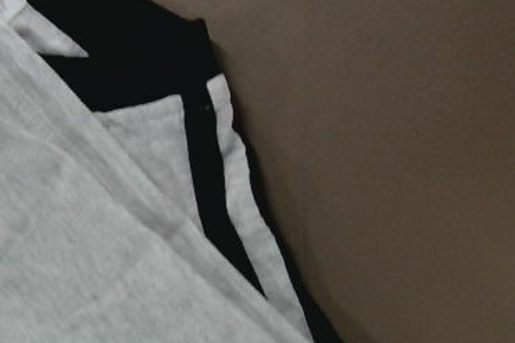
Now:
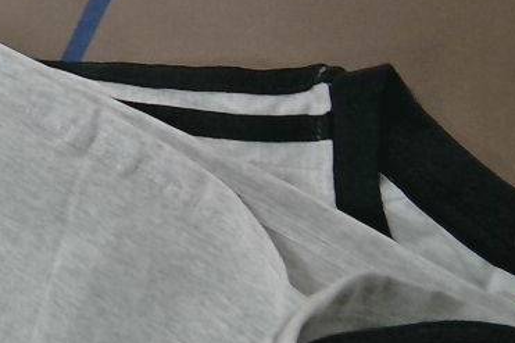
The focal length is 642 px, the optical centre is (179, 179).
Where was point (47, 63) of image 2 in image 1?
out of view
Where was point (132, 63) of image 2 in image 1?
out of view
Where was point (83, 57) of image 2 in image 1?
out of view
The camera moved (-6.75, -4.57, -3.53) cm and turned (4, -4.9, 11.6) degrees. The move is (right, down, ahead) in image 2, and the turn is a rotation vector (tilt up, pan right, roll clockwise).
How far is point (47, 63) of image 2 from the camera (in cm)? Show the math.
Same point in image 1: out of view, so can't triangulate
Depth by eye ≈ 30.5 cm
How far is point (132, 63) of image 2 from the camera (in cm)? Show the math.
Same point in image 1: out of view, so can't triangulate
Depth by eye ≈ 29.2 cm
